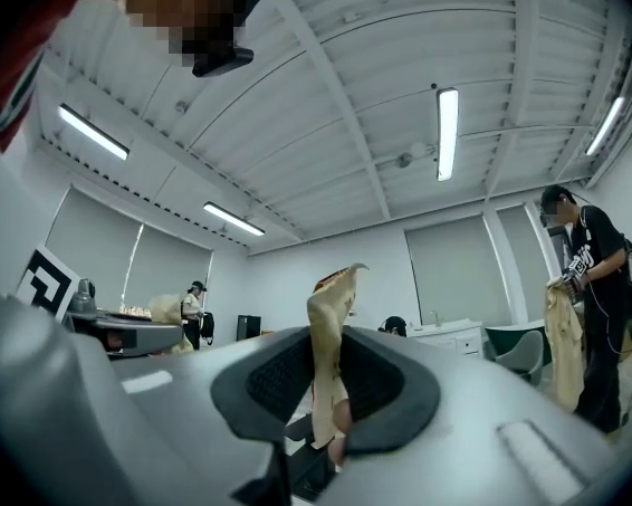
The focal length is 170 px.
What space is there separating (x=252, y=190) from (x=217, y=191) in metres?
0.510

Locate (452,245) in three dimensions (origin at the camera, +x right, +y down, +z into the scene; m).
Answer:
(2.251, -0.104, 2.271)

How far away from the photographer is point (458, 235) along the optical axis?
2.253 meters

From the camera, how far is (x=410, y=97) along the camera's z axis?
1.021 meters

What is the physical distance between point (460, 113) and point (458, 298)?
2.480 m

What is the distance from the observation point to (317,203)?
2.667 metres

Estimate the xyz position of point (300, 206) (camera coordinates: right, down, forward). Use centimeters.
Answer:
(-25.7, -77.9, 272.7)

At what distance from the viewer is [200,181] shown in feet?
6.238

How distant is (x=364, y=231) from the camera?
3.063 metres

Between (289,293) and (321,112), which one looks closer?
(321,112)

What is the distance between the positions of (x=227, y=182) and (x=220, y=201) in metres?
0.600

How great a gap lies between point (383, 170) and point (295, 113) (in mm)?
1282

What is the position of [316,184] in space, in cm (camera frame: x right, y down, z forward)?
(0.0, -94.2, 221.1)

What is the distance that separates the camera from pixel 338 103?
1041 millimetres

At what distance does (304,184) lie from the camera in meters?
2.240

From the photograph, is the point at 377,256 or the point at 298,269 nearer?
the point at 377,256

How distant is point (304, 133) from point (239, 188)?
1278mm

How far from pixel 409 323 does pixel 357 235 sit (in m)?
1.771

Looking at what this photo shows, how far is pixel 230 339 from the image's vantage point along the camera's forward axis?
3553 mm

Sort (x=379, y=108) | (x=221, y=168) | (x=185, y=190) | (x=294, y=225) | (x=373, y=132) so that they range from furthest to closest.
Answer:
(x=294, y=225) > (x=185, y=190) > (x=221, y=168) > (x=373, y=132) > (x=379, y=108)

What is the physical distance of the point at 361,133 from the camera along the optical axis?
1.297 m

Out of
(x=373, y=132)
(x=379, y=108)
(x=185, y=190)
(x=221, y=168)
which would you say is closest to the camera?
(x=379, y=108)
